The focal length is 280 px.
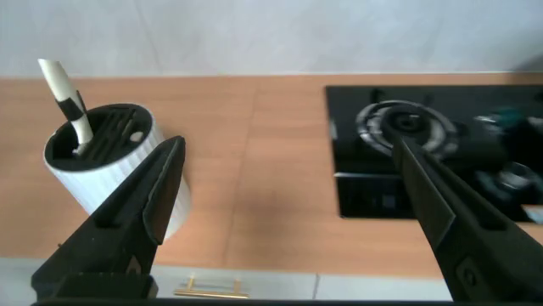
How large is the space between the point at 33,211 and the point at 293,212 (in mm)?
529

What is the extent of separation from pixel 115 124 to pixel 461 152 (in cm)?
69.9

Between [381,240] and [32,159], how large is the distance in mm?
816

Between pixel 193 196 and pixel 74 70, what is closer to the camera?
pixel 193 196

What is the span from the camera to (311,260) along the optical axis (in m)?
0.468

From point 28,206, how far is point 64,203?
76 mm

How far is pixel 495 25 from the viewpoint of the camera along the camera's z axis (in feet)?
2.510

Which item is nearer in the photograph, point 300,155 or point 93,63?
point 300,155

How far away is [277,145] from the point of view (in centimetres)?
67.3

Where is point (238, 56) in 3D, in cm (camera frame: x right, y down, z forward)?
(-9.7, -29.2, 85.7)

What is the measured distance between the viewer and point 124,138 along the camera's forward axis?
397 mm

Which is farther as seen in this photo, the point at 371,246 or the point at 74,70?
the point at 74,70

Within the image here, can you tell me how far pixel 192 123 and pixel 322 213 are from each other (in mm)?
426

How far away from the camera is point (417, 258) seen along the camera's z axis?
1.530ft

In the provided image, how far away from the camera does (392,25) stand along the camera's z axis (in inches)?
30.32

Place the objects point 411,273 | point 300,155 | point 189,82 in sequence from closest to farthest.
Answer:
point 411,273 → point 300,155 → point 189,82

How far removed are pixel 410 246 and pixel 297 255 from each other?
197 millimetres

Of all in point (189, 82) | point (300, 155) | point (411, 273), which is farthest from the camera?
point (189, 82)

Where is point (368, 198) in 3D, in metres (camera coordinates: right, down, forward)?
(0.195, 0.094, 0.551)

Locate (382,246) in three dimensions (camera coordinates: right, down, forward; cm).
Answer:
(19.4, 16.6, 48.1)

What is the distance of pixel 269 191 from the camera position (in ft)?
1.878

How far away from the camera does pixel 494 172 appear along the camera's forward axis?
58.1 centimetres

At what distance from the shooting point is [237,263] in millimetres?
469
